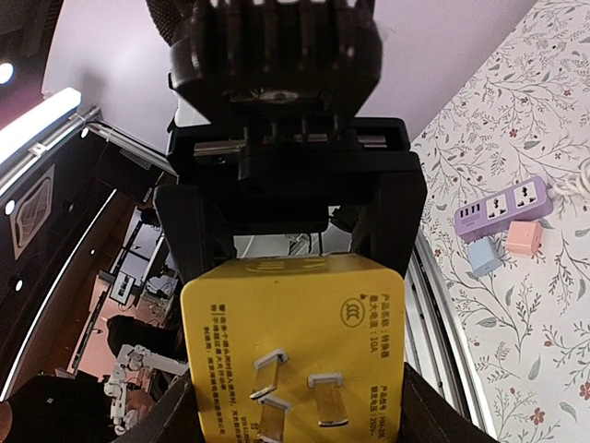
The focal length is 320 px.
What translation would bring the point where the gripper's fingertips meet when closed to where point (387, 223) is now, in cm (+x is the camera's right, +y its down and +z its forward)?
(3.2, -5.1, 1.8)

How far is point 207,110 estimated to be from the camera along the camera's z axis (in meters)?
0.072

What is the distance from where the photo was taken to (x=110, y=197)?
169.10 inches

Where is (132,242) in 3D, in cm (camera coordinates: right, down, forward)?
(-217.5, 29.5, 378.5)

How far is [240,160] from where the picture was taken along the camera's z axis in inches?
4.62

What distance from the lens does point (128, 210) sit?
4.441 metres

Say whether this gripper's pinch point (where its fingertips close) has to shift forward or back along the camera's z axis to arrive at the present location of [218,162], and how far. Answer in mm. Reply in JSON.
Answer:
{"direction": "forward", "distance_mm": 30}

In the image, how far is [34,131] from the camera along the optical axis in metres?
0.467

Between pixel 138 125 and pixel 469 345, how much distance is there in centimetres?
86.1

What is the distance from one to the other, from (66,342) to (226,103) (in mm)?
4615

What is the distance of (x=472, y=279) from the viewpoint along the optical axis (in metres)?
0.411

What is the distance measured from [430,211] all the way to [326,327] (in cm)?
54.0

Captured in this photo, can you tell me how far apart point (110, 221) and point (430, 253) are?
480.0 cm

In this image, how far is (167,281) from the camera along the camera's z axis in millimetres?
3560

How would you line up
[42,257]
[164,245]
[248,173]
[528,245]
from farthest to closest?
[42,257] > [164,245] > [528,245] > [248,173]

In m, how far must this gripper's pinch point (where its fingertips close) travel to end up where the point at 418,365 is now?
0.411

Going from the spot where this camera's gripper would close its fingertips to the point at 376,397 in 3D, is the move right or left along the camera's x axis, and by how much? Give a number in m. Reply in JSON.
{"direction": "right", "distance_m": 0.022}

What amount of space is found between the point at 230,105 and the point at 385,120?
7.7 centimetres

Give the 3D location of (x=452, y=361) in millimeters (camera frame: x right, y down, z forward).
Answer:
(223, 202, 381)

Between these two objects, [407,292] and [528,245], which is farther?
[407,292]

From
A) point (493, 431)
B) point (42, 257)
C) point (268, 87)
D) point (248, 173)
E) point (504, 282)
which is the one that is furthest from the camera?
point (42, 257)

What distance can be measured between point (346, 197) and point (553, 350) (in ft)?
1.124

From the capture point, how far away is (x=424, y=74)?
2.107 feet

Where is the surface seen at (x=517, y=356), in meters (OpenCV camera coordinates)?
(0.271, 0.167, 0.294)

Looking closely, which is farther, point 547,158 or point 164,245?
point 164,245

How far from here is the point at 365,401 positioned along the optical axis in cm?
7.8

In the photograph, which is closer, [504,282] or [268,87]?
[268,87]
